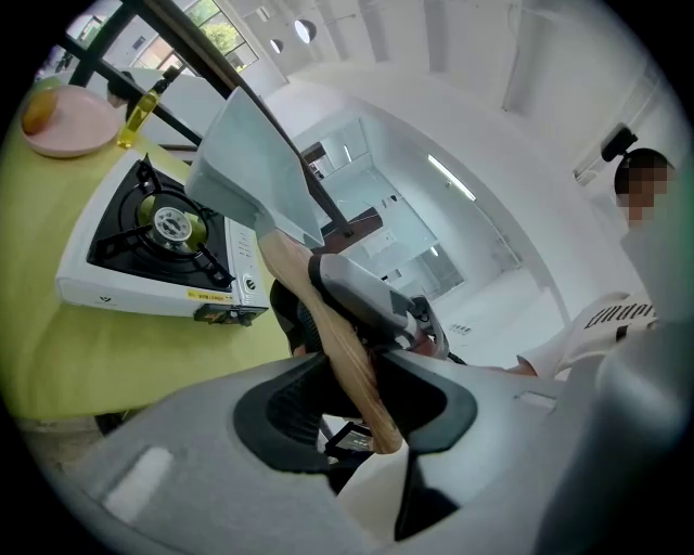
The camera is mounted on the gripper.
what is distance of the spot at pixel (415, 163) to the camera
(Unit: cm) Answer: The camera is 282.7 cm from the spot at pixel (415, 163).
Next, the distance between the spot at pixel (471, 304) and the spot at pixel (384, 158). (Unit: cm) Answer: It comes to 372.9 cm.
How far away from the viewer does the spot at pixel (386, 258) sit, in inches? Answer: 129.6 in.
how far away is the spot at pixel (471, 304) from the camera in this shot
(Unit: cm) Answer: It's roughly 213.2 cm from the lens.
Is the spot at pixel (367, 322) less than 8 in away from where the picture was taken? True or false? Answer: True.
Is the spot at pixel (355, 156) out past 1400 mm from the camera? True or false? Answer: True.
